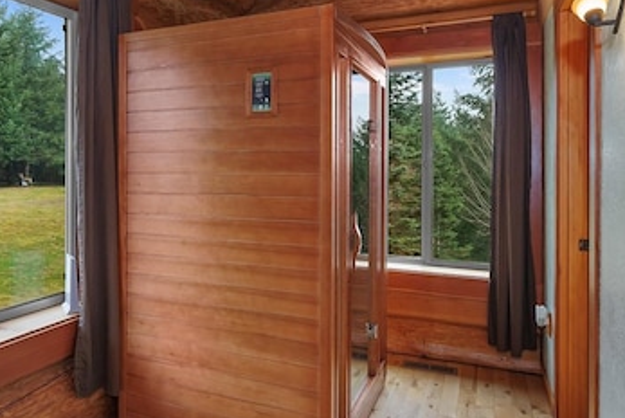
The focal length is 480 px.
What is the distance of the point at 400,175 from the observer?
12.8ft

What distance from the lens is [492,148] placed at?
344 centimetres

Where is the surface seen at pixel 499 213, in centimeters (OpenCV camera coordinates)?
(120, 2, 335)

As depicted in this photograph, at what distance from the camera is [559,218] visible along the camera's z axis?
2.58 metres

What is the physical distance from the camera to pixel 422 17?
11.3ft

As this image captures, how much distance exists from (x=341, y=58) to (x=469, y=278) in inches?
81.5

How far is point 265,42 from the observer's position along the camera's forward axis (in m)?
1.97

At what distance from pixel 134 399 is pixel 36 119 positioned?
1.44 m

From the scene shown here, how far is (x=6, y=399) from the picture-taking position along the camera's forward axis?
6.37ft

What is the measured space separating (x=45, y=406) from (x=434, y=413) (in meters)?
2.01

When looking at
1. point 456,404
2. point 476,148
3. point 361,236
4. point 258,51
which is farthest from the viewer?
point 476,148

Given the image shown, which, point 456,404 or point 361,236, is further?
point 456,404

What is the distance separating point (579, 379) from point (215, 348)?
181 cm

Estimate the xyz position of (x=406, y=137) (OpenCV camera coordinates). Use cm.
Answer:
(71, -57, 387)

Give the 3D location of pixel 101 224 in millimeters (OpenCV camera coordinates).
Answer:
(-1020, 71, 2228)

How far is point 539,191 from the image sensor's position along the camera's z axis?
3295 mm

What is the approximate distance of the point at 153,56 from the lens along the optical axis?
216 cm

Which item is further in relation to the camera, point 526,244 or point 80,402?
point 526,244

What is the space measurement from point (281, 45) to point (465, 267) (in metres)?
2.47

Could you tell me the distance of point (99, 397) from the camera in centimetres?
244

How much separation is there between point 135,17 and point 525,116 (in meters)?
2.49

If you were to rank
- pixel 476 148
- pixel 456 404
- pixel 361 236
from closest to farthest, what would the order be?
pixel 361 236, pixel 456 404, pixel 476 148

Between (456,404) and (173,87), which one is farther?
(456,404)
